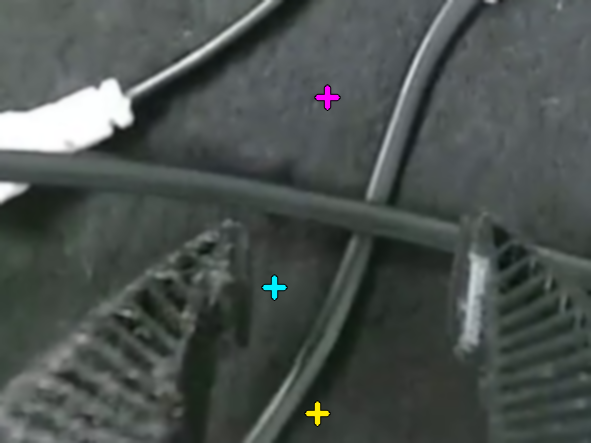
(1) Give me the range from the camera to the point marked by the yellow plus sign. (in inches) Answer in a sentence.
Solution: The distance between the lens and the point marked by the yellow plus sign is 5.5 in.
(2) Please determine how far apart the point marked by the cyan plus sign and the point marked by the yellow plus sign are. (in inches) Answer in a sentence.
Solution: The direct distance between the point marked by the cyan plus sign and the point marked by the yellow plus sign works out to 0.8 in.
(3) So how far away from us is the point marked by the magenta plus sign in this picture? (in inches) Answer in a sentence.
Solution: The camera sees the point marked by the magenta plus sign at a depth of 5.5 in.
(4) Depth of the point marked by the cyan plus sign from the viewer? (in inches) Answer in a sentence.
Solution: The distance between the camera and the point marked by the cyan plus sign comes out to 5.6 in.
